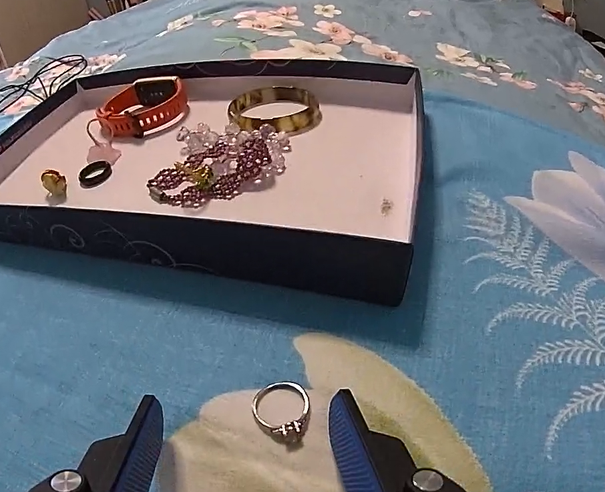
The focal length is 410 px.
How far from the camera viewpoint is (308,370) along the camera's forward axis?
0.441 feet

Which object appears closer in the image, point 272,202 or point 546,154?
point 272,202

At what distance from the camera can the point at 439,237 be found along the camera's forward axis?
18.0 centimetres

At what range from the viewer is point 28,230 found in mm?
181

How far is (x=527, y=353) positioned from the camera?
13.4cm

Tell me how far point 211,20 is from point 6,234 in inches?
25.11

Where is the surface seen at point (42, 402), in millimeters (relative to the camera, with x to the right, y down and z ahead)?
(-98, 58, 124)

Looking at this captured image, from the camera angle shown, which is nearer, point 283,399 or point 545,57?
point 283,399

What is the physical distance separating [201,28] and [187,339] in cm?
65.0

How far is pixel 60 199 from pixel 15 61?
8.285 feet

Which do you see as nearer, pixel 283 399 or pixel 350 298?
pixel 283 399

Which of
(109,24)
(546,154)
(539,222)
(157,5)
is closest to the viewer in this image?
(539,222)

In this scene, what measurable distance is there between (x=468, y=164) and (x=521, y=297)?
0.312 ft

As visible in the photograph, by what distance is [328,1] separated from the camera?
85.4cm

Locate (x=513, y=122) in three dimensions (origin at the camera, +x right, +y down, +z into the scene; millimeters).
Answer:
(151, -91, 256)

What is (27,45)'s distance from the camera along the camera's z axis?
191.4 cm

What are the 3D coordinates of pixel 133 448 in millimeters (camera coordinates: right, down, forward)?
(-39, 47, 83)

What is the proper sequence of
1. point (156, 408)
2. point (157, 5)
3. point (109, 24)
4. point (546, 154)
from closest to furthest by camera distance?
point (156, 408), point (546, 154), point (109, 24), point (157, 5)

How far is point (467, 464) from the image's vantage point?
0.106 meters

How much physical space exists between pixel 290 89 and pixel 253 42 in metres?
0.333

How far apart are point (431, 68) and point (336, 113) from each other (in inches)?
15.15

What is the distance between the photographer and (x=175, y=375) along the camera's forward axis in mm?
134

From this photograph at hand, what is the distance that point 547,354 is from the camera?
133mm
